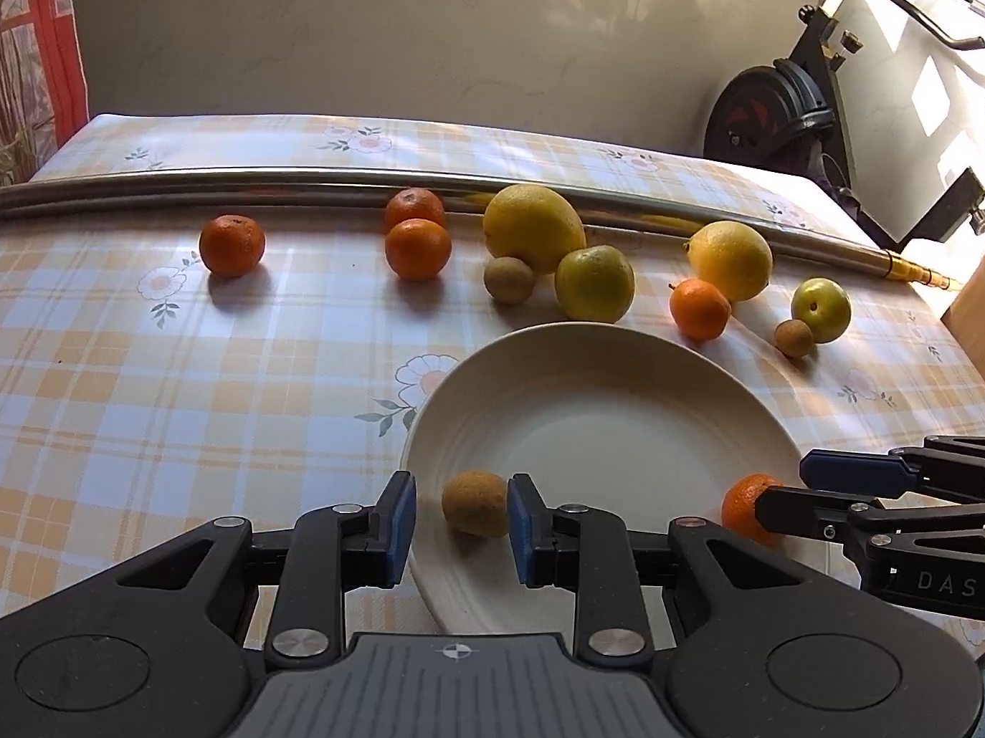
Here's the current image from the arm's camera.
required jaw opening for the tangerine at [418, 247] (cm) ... 3.9
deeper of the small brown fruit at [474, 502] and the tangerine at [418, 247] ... tangerine
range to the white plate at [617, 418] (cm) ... 26.0
